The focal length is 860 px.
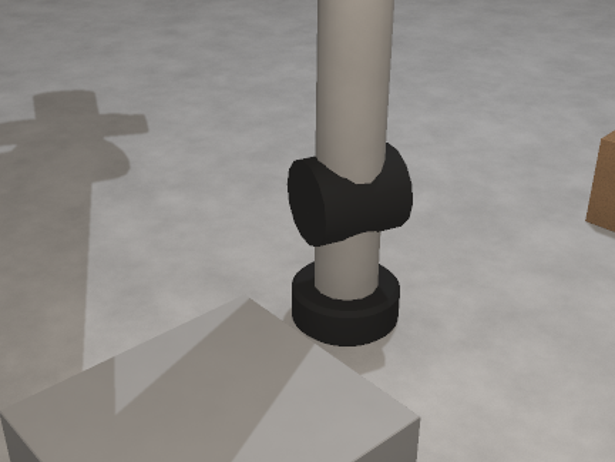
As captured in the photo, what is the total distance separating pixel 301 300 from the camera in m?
0.691

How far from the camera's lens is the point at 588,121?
3.565 ft

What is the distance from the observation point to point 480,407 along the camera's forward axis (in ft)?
2.076

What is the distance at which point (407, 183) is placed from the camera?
2.131 ft

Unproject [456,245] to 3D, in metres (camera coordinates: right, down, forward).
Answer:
(0.142, 0.014, 0.827)

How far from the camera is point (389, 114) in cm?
110.5

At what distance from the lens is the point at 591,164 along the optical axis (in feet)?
3.220

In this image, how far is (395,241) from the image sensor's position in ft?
2.734

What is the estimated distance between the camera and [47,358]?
2.215 ft

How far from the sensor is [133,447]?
0.499 meters

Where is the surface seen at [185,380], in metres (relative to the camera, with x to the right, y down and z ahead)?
(-0.078, 0.096, 0.551)

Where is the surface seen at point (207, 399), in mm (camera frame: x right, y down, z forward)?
(-63, 105, 535)
